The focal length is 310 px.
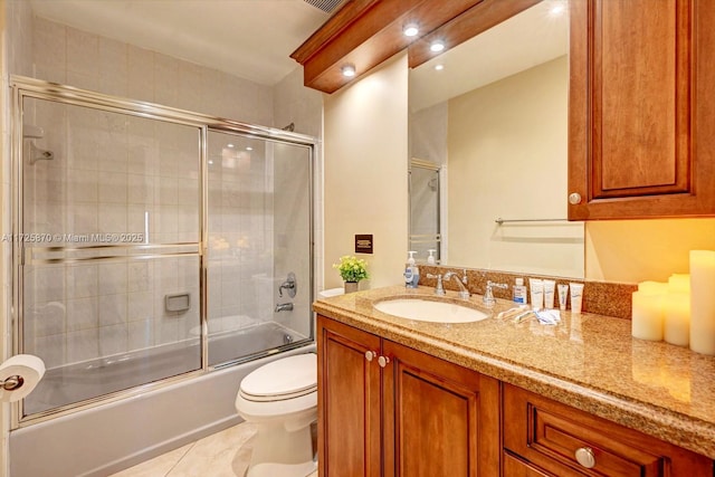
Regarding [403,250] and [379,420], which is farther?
[403,250]

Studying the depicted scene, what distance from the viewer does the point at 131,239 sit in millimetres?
2273

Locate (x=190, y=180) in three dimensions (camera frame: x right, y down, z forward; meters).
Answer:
(-1.33, -0.46, 2.50)

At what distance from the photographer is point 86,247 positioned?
206 cm

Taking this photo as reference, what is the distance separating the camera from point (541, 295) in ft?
3.80

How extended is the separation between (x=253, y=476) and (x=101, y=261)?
178 centimetres

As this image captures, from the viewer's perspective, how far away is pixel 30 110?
5.12ft

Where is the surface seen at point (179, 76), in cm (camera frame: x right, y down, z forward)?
(-141, -128, 247)

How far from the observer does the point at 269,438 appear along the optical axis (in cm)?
158

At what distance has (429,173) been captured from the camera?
1.64 m

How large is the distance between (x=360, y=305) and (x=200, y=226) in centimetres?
141

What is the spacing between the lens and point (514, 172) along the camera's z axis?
1.32m

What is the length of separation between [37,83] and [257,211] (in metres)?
1.61

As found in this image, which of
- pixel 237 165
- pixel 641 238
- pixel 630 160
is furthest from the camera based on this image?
pixel 237 165

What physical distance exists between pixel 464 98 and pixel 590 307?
3.40ft

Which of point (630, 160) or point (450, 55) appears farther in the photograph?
point (450, 55)

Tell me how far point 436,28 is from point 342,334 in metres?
1.46

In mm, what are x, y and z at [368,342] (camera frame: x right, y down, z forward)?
(36, 352, 1061)

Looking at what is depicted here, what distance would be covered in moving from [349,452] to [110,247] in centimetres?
212

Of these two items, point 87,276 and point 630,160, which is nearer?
point 630,160

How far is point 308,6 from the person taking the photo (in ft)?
6.04

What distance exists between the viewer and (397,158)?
5.68ft

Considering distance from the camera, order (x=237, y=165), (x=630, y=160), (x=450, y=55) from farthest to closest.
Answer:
(x=237, y=165) > (x=450, y=55) > (x=630, y=160)
